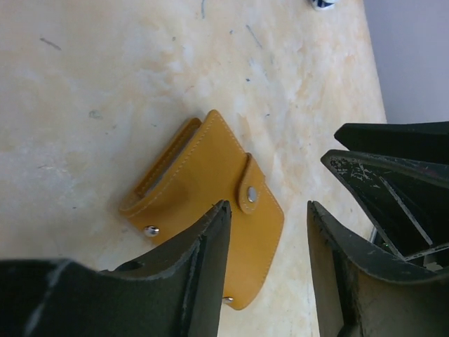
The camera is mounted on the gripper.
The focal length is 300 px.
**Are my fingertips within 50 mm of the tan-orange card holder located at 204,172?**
yes

